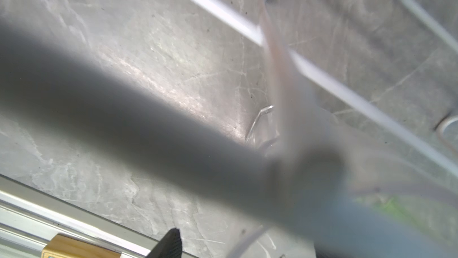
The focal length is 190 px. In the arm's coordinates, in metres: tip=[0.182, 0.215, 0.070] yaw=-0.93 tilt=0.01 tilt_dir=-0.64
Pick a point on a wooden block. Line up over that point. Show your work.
Wooden block: pixel (72, 257)
Where the gripper would land: (248, 160)
Offset right in the image ≈ -0.161 m
Offset up in the image ≈ -0.088 m
Image right, in the arm's axes = (cos(yaw), sin(yaw)) = (cos(-0.93), sin(-0.93)) = (0.598, -0.802)
Image up, in the arm's axes = (-sin(yaw), cos(yaw)) = (0.802, 0.598)
Move = offset right × image right + offset up × image up = -0.161 × (0.598, -0.802) + (-0.088) × (0.802, 0.598) = (-0.167, 0.076) m
Goal = tip + move = (0.182, 0.215) + (-0.167, 0.076) = (0.015, 0.291) m
Length of the move = √((-0.167)² + 0.076²) = 0.183 m
Lined up before moving (within 0.02 m)? 0.183 ≥ 0.02, so no
